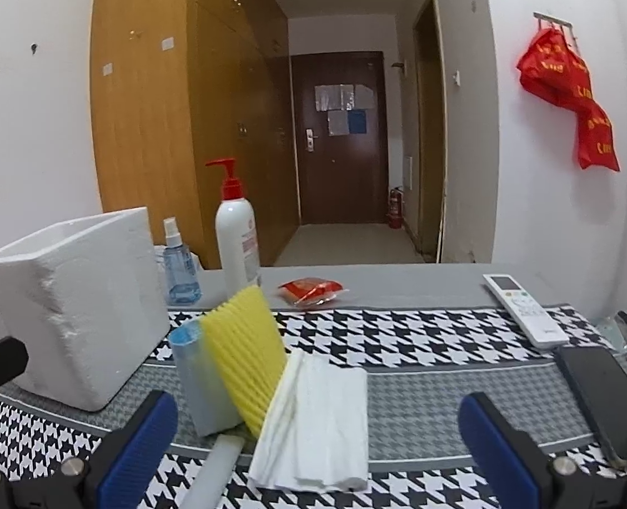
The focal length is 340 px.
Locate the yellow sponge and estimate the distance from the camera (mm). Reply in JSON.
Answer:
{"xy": [244, 356], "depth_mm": 214}

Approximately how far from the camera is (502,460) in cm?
6.6

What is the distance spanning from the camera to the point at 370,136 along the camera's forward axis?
3664 millimetres

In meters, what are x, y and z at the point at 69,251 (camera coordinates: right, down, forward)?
(-0.209, -0.009, 0.239)

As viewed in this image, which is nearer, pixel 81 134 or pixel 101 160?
pixel 81 134

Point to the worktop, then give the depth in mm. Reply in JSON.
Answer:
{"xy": [427, 417], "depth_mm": 242}

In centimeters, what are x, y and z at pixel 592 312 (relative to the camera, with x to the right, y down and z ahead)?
(140.8, 23.9, 126.9)

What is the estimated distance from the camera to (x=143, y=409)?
8.7 cm

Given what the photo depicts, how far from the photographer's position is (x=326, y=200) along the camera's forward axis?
12.949ft

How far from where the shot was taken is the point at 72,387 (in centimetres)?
24.3

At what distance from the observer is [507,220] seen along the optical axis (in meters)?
1.225

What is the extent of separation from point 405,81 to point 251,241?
3.271 m

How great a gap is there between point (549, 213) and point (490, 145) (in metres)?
0.381

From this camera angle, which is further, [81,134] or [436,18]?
[436,18]

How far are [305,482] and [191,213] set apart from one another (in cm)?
146.9

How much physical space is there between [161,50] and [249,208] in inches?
53.76

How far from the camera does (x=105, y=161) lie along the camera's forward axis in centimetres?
145.2

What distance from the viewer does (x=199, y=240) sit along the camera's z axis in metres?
1.538

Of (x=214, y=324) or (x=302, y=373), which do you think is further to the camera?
(x=302, y=373)
